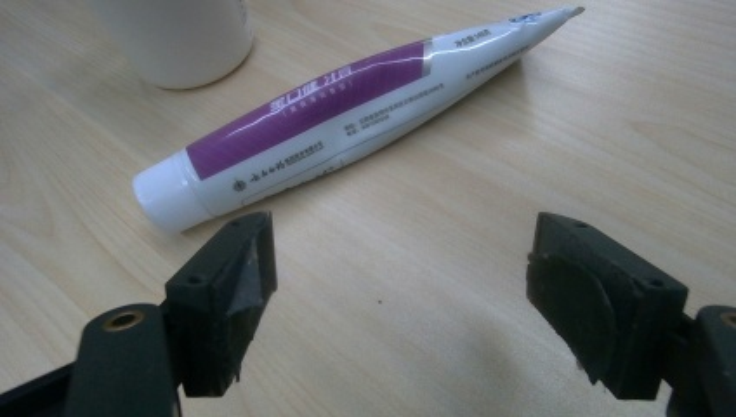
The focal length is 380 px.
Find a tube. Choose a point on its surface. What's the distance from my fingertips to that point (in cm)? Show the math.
Where the fingertips would meet: pixel (397, 230), depth ≈ 11.2 cm
Tube: pixel (341, 117), depth ≈ 15.4 cm
Ahead = object depth - fingertip depth = 15.4 - 11.2 = 4.2 cm
Right of the fingertips ≈ -2.0 cm
Down from the fingertips ≈ -4.4 cm
Total distance = √(ahead² + right² + down²) = √(4.2² + (-2.0)² + (-4.4)²) = 6.4 cm
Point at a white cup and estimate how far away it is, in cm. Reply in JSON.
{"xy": [183, 39], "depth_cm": 18.2}
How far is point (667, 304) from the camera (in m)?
0.06
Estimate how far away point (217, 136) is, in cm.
14.4
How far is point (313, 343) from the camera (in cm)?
13.1
